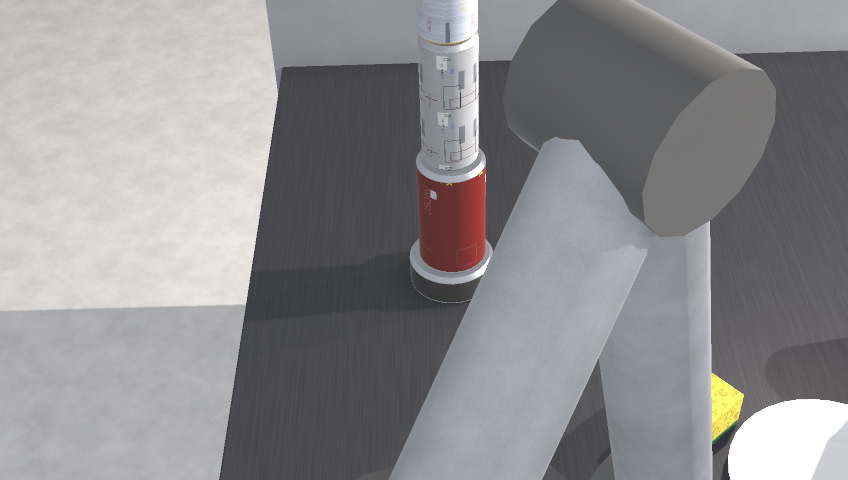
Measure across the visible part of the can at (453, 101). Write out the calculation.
True size: about 5.2 cm
Endpoints: (420, 103), (478, 101)
Size in pixels = sqrt((478 - 420)^2 + (103 - 101)^2) = 58 px
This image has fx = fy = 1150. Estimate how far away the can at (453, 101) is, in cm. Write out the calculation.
Distance = focal length * true size / size in pixels = 1150 * 5.2 / 58 = 103.1 cm
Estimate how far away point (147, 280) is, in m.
2.28
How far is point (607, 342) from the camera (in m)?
0.64
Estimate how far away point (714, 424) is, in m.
0.99
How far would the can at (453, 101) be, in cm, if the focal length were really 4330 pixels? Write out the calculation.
Distance = focal length * true size / size in pixels = 4330 * 5.2 / 58 = 388.2 cm
